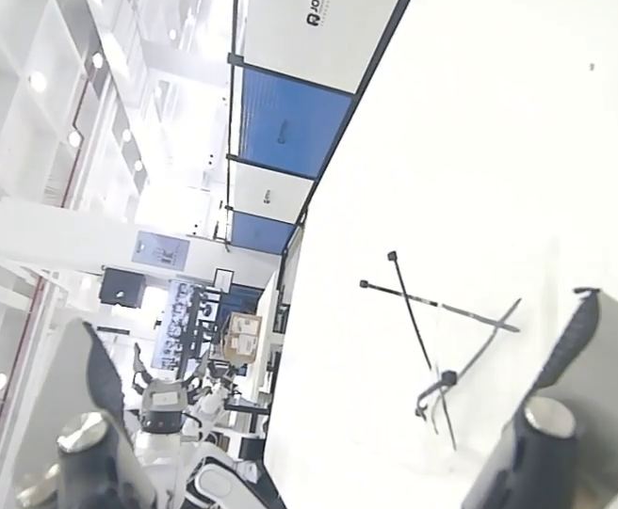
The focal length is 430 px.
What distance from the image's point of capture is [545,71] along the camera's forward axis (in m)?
0.19

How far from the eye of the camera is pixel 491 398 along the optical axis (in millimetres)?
178

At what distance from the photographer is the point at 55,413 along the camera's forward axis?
9.1cm

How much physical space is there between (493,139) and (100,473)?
0.23 metres

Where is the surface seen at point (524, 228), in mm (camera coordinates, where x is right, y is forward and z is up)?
(99, 183, 11)

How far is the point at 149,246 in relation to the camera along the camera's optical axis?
399.1cm

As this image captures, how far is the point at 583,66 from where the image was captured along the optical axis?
16.9 cm

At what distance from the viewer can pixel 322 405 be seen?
49.2 cm

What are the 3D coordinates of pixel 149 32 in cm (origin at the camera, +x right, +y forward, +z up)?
(-186.8, 550.0, 262.2)

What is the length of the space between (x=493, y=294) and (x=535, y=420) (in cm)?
13.9

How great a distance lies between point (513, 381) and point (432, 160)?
0.19 m

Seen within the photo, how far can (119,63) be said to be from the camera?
5.27 meters

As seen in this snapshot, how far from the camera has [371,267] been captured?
1.338 feet

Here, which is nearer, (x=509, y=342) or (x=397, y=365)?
(x=509, y=342)

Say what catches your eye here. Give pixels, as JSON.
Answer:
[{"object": "zip ties", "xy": [407, 296]}]

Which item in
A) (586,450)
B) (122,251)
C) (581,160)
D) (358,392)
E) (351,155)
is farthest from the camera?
(122,251)

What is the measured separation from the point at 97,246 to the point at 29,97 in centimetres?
169.4

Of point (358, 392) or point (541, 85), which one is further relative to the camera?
point (358, 392)
